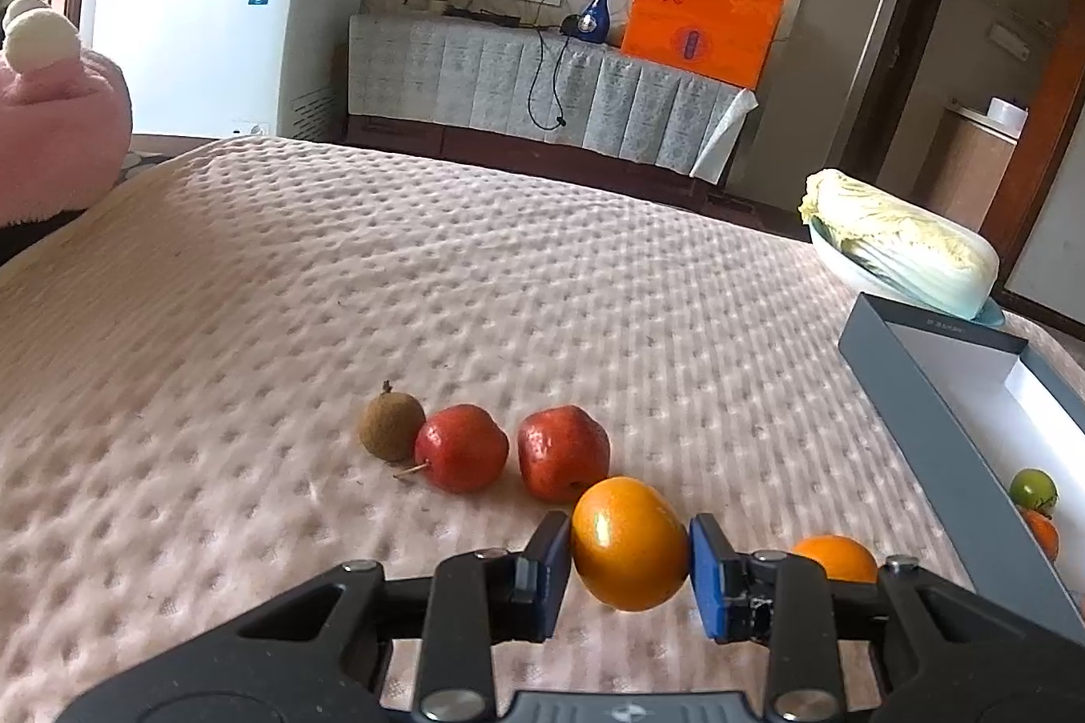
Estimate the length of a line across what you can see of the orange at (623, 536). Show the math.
True size ≈ 3.5 cm
Endpoints: (597, 482), (658, 605)
Size in the image = √((658 - 597)² + (605 - 482)²) = 137 px
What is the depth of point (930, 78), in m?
2.88
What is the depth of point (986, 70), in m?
2.80
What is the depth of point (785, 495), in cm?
25.3
